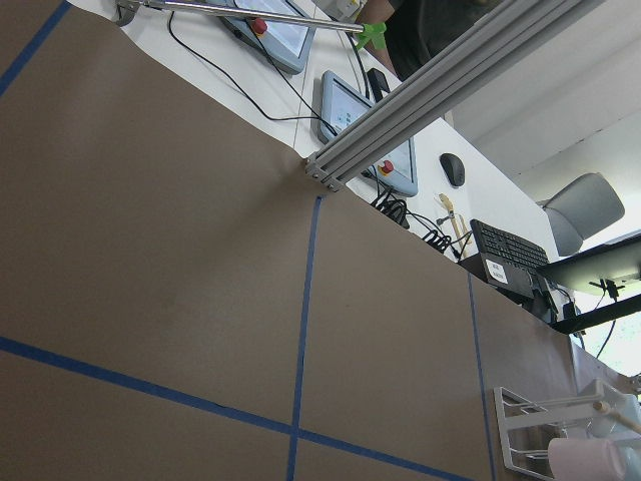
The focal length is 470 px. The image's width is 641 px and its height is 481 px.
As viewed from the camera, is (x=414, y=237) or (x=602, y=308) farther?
(x=602, y=308)

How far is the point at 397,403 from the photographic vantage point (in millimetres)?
643

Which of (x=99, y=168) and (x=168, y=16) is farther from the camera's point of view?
(x=168, y=16)

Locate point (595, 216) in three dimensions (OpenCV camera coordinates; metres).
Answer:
(1.363, -0.130, 2.308)

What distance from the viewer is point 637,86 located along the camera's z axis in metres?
2.093

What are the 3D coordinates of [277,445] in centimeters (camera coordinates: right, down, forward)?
(-4.6, 21.4, 49.3)

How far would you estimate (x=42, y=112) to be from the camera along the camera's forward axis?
469mm

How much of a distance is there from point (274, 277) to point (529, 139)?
225.4cm

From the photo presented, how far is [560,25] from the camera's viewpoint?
503 millimetres

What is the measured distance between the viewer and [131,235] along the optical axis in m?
0.480

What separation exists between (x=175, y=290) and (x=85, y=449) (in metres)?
0.168

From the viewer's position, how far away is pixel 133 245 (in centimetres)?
47.8

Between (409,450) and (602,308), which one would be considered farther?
(602,308)

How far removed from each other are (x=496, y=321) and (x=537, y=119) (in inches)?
73.85

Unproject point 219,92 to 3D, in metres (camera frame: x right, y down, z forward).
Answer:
(-0.179, -0.266, 0.824)

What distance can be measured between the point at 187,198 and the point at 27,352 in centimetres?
23.6

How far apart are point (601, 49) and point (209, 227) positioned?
239.8 centimetres

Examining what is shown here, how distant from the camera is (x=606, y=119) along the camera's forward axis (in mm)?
2152

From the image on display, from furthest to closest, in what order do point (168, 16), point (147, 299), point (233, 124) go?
1. point (168, 16)
2. point (233, 124)
3. point (147, 299)

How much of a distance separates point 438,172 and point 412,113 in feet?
2.345

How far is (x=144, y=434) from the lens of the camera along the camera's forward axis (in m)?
0.410

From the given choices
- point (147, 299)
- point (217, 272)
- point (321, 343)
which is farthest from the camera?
point (321, 343)

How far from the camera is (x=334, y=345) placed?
1.997ft
